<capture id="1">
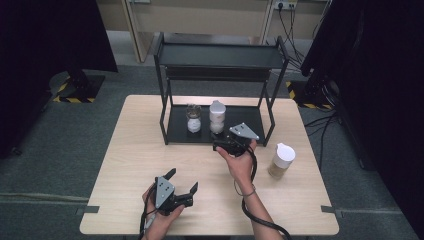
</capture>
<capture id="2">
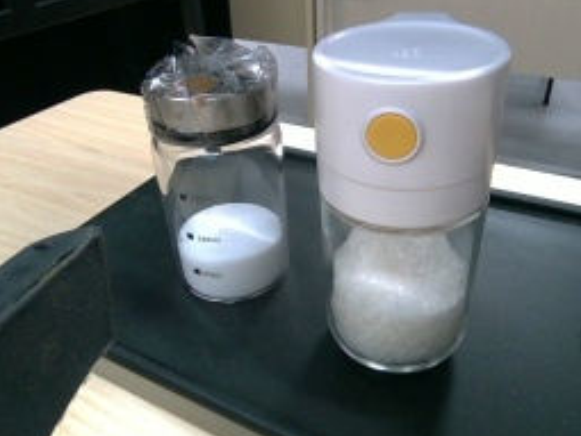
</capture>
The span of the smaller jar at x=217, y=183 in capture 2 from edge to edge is 5 centimeters.
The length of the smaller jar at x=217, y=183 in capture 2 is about 13 centimeters.
